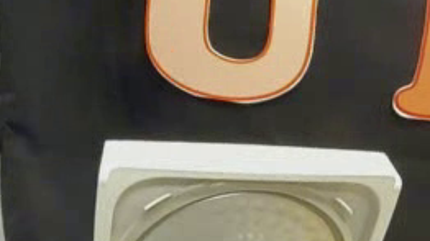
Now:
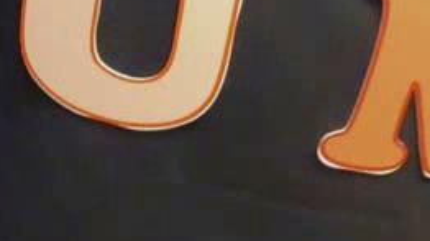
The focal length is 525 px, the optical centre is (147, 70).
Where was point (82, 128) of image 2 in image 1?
[199, 106]
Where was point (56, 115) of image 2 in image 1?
[177, 98]
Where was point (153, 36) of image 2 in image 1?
[253, 24]
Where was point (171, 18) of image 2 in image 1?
[266, 9]
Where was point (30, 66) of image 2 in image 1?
[154, 60]
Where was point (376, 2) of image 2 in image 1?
out of view
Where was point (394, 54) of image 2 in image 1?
out of view
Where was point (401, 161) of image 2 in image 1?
out of view
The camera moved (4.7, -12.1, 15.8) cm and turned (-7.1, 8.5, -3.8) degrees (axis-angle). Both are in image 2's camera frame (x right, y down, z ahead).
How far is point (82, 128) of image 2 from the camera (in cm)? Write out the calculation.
Match in image 1: (199, 106)
Lens distortion: too large to triangulate
Estimated depth ≈ 64.7 cm
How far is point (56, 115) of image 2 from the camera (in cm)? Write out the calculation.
Match in image 1: (177, 98)
Lens distortion: too large to triangulate
Estimated depth ≈ 65.2 cm
